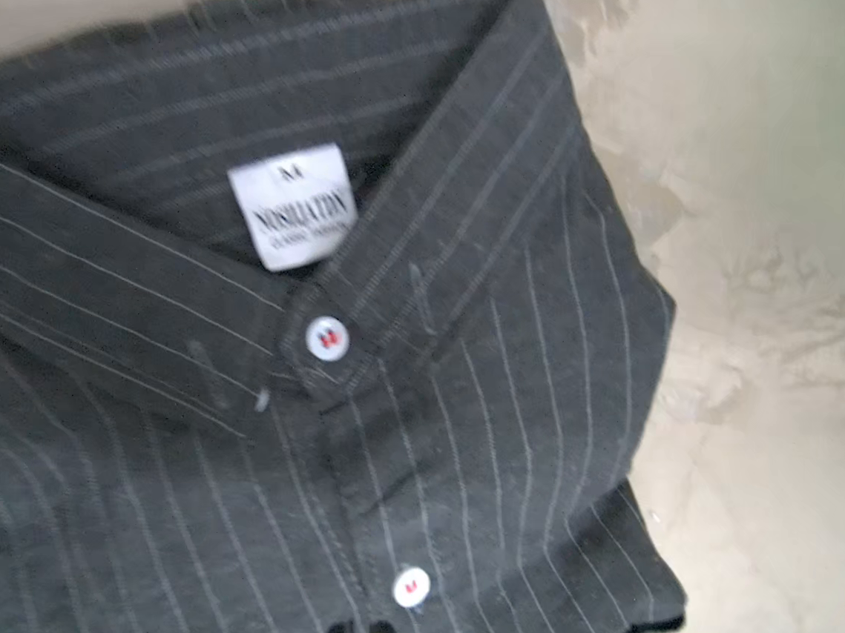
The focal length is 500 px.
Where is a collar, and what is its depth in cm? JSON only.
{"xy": [64, 149], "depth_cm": 14.2}
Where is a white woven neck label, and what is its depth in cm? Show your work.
Position in the image: (292, 189)
Edges: (246, 223), (352, 192)
Apparent size = sqrt((352 - 246)**2 + (223 - 192)**2) = 110 px
Actual size ~ 3.4 cm
Distance from the camera = focal length * actual size / apparent size = 500 * 3.4 / 110 = 15.5 cm
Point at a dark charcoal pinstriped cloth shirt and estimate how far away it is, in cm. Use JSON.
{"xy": [124, 491], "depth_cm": 15.1}
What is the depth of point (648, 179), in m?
0.211
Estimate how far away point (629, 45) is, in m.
0.208
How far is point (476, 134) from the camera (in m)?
0.153
